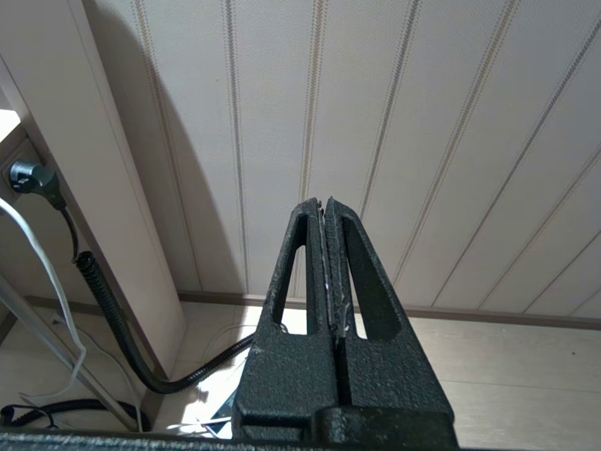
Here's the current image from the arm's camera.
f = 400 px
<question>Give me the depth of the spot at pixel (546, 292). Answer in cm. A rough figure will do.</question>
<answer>around 100 cm</answer>
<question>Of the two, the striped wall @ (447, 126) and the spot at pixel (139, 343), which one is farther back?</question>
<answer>the spot at pixel (139, 343)</answer>
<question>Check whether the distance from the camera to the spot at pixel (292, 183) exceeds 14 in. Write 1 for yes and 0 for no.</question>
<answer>1</answer>
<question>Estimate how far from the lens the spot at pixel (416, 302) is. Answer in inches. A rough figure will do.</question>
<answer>around 42 in</answer>
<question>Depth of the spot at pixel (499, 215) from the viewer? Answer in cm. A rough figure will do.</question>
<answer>around 79 cm</answer>
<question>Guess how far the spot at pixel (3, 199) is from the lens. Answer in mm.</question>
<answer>around 390 mm</answer>
